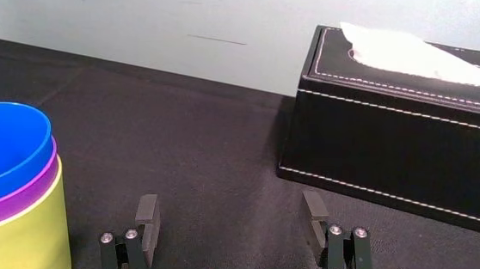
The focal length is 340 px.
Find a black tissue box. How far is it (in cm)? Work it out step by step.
Position in the image: (383, 137)
Opposite edges: (376, 202), (411, 76)
Size in the image = √((411 − 376)² + (202 − 76)²) = 131 px
True size ≈ 9.9 cm
Depth = focal length × true size ÷ size in the image = 340 × 9.9 ÷ 131 = 25.7 cm
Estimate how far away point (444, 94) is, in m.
0.220
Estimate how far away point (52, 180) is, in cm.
15.5
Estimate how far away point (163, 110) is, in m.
0.364
